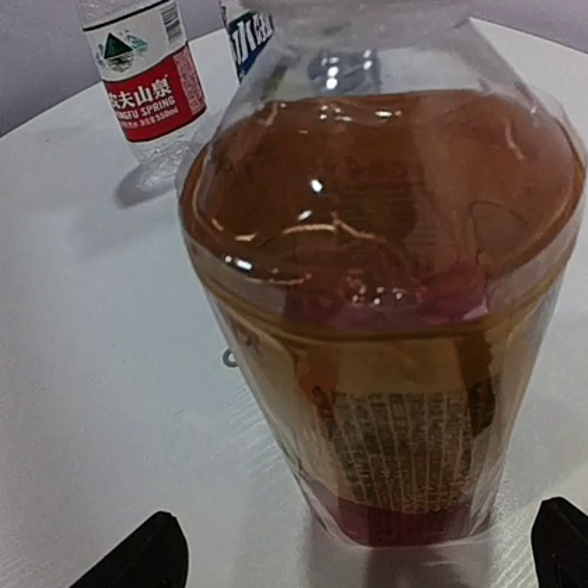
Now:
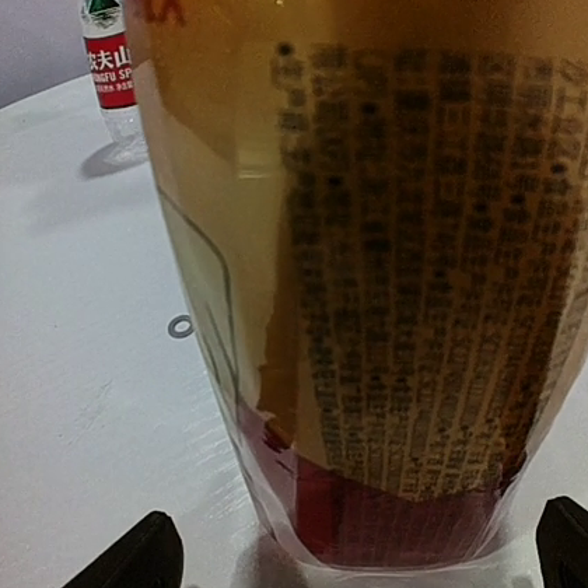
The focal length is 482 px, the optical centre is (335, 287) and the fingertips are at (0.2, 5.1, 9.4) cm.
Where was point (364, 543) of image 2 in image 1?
[386, 535]
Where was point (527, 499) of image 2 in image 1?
[513, 481]
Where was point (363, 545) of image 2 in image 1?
[385, 535]
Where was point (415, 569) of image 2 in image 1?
[424, 545]
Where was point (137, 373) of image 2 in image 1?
[203, 399]
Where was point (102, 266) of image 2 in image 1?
[155, 298]
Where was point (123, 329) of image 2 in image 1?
[184, 360]
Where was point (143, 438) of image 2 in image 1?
[217, 455]
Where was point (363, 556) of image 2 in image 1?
[387, 541]
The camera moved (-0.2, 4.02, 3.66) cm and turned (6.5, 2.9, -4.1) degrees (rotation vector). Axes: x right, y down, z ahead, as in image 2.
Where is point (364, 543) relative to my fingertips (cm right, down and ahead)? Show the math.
Same point in image 1: (386, 535)
Lens distortion: too large to triangulate
Depth by eye ≈ 10.3 cm
Right of the camera ≈ 0.7 cm
Down from the camera ≈ 6.1 cm
Offset = (right, down, depth) - fingertips = (0.7, 6.1, 10.3) - (0.2, 5.1, 9.4) = (0.5, 1.0, 0.9) cm
Between the fingers? maybe
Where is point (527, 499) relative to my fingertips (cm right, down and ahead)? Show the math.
Same point in image 1: (513, 481)
Lens distortion: too large to triangulate
Depth by eye ≈ 12.7 cm
Right of the camera ≈ 5.7 cm
Down from the camera ≈ 6.3 cm
Offset = (right, down, depth) - fingertips = (5.7, 6.3, 12.7) - (0.2, 5.1, 9.4) = (5.5, 1.2, 3.3) cm
Between the fingers? no
